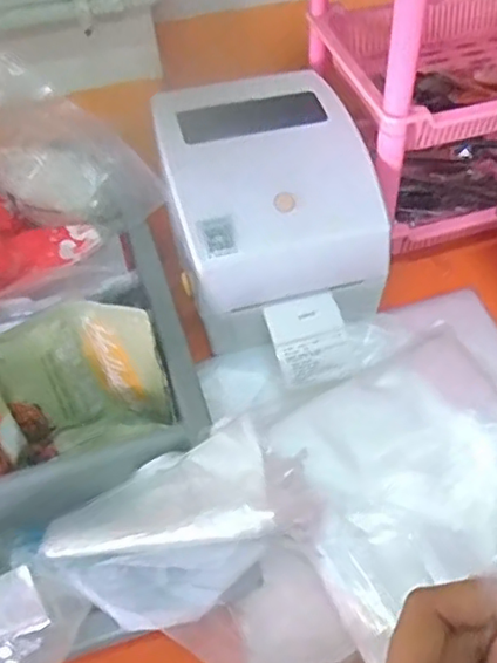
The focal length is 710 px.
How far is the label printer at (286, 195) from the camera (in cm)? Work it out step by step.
Edge pixels: (194, 86), (263, 344)
Actual size: about 24.9 cm
Apparent size = sqrt((263 - 194)^2 + (344 - 86)^2) = 267 px
Depth = focal length * actual size / apparent size = 710 * 24.9 / 267 = 66.2 cm
